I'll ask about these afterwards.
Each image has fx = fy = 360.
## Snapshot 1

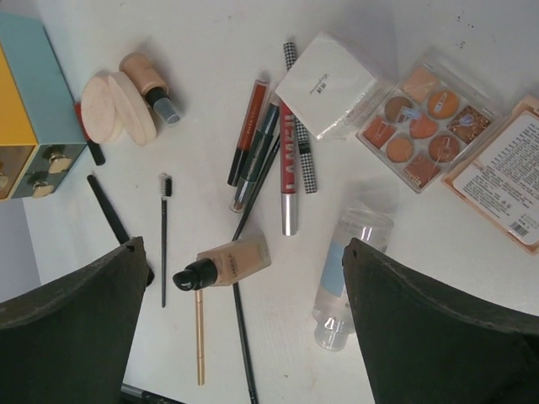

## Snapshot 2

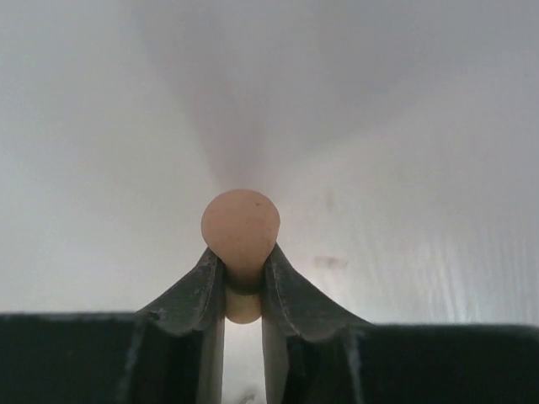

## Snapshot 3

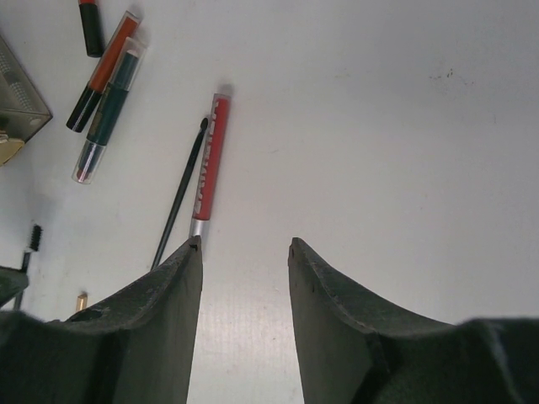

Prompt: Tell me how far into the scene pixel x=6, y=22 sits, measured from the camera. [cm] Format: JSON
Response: {"value_cm": 30.1}

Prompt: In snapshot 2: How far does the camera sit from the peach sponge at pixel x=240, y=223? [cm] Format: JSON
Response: {"value_cm": 12.0}

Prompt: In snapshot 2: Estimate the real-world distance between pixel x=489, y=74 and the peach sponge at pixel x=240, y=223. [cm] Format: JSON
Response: {"value_cm": 10.7}

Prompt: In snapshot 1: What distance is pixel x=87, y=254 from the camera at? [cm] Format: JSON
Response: {"value_cm": 58.0}

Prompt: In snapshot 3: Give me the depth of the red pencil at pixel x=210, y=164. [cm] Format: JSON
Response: {"value_cm": 26.4}

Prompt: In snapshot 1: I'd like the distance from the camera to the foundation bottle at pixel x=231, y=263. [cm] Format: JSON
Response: {"value_cm": 31.6}

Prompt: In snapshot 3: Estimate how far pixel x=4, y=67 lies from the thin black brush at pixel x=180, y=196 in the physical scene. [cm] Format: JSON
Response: {"value_cm": 18.8}

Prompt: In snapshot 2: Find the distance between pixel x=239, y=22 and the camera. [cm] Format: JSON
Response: {"value_cm": 13.6}

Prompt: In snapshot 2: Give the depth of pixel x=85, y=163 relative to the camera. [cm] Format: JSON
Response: {"value_cm": 16.8}

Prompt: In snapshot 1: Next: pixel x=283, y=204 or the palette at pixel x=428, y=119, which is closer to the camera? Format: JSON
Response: {"value": "palette at pixel x=428, y=119"}

